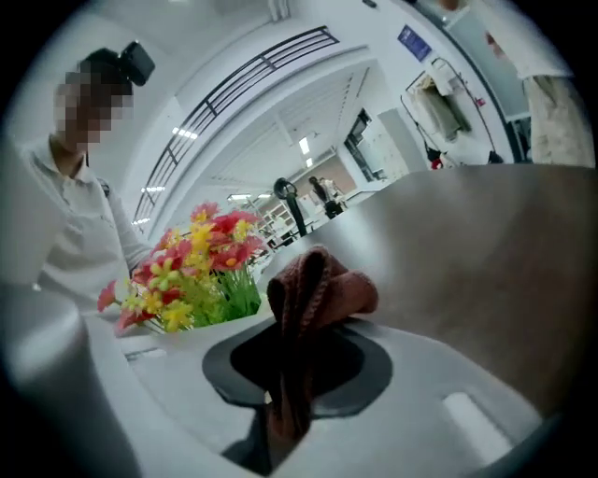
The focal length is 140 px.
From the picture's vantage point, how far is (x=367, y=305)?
0.248 feet

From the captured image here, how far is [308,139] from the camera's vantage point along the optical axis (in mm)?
3119

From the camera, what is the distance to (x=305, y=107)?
222.2 cm

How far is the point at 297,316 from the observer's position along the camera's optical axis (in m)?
0.074

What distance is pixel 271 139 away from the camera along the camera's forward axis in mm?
2676

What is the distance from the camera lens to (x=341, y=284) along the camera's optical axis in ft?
0.248

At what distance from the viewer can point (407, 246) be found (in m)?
0.196

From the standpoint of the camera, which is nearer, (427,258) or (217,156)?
(427,258)

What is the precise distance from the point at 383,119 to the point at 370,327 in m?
2.917

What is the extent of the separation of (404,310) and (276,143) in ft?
12.211

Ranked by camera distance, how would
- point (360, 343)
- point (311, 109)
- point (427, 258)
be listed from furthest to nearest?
point (311, 109) → point (427, 258) → point (360, 343)

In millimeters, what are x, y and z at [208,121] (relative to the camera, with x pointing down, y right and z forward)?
(-1988, -1542, 1725)

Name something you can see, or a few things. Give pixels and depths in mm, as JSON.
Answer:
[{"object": "brown cloth", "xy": [322, 288], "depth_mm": 74}]

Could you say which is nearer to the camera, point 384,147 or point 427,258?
point 427,258

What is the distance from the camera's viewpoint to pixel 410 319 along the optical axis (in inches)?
4.18

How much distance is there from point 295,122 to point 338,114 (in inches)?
58.73

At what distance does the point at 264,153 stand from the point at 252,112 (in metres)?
1.515

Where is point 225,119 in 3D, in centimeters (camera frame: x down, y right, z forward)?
(-178.5, -110.3, 157.2)
